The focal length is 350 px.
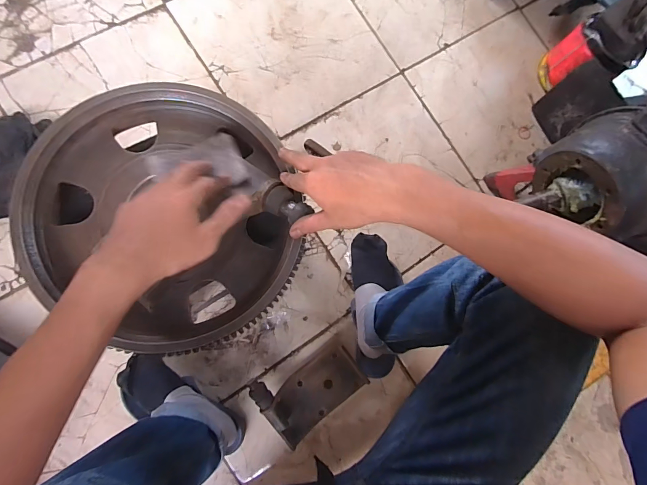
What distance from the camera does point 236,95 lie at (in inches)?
31.47

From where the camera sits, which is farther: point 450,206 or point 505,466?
point 505,466

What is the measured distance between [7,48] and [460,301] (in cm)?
101.2

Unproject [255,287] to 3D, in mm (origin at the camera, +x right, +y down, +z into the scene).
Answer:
(-81, 54, 417)

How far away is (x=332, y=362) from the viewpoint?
2.320 feet

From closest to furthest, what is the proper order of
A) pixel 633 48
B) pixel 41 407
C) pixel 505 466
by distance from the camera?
pixel 41 407 → pixel 505 466 → pixel 633 48

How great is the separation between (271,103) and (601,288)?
716 mm

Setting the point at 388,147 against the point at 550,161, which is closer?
the point at 550,161

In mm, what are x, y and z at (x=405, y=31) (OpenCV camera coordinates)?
(206, -527, 896)

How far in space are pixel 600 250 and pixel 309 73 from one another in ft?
2.391

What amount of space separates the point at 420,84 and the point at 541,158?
42.3cm

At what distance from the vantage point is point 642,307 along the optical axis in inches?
10.29

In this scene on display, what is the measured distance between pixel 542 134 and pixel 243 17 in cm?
78.9

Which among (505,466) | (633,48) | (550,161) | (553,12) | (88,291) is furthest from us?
(553,12)

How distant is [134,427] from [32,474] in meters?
0.250

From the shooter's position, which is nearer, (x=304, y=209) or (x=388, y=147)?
(x=304, y=209)

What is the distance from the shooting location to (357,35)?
2.865ft

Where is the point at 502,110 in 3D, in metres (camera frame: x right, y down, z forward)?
(0.459, -0.337, 0.910)

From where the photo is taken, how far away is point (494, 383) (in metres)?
0.369

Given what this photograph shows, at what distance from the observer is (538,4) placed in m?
0.973

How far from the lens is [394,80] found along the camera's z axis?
2.874 ft

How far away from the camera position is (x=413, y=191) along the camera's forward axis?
11.69 inches

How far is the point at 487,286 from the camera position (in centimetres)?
37.7
